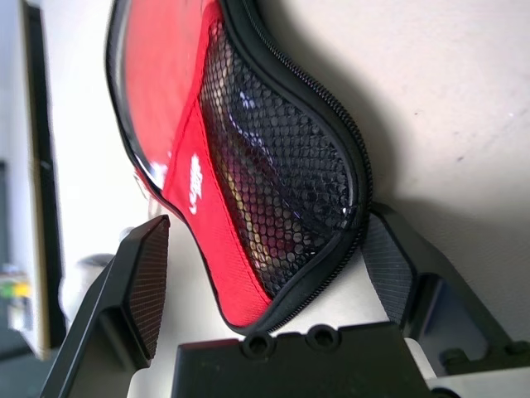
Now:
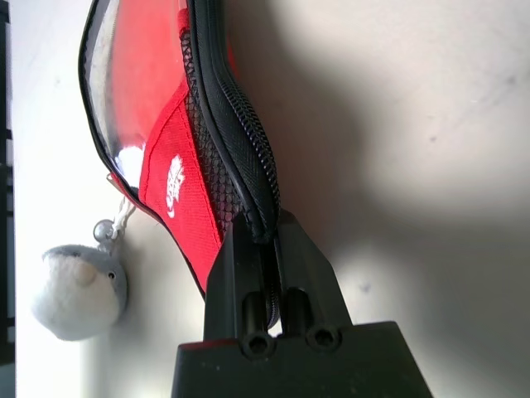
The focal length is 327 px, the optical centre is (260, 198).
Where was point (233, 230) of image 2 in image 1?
moved
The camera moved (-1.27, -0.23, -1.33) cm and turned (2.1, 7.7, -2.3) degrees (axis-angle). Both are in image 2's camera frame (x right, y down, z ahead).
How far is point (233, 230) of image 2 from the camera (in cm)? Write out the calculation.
Match in image 1: it moved, so can't triangulate
Estimated depth ≈ 10.8 cm
